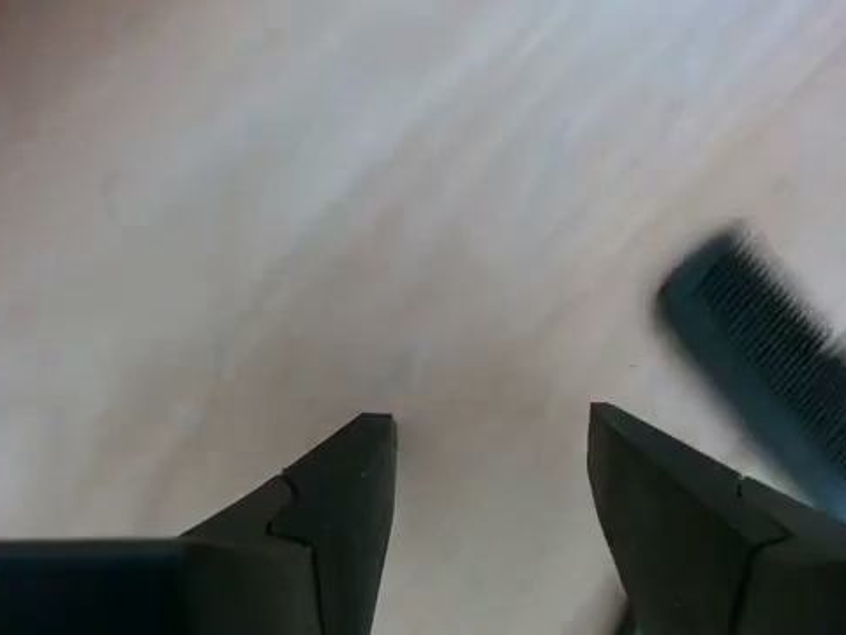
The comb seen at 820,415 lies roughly 8.2 cm from the fingertips.
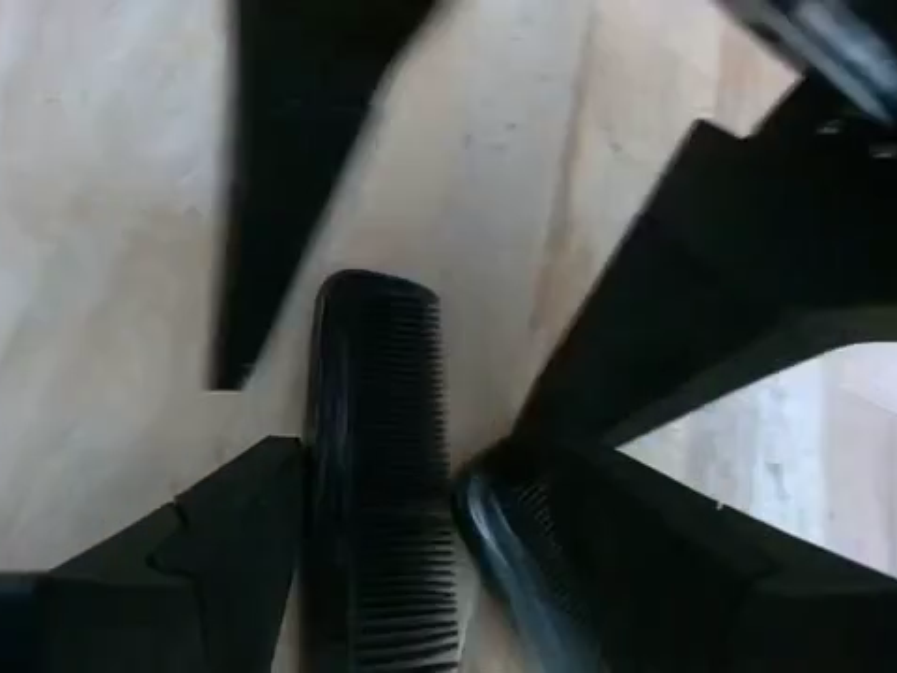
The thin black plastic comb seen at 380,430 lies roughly 1.3 cm from the fingertips.
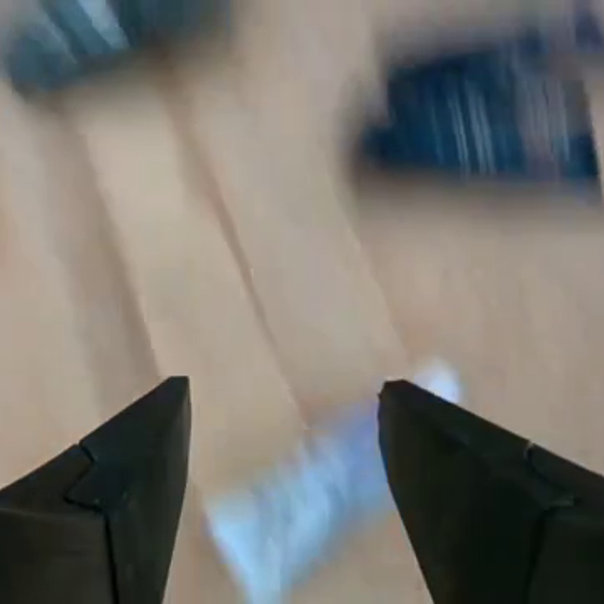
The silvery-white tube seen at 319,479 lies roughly 9.8 cm from the fingertips.
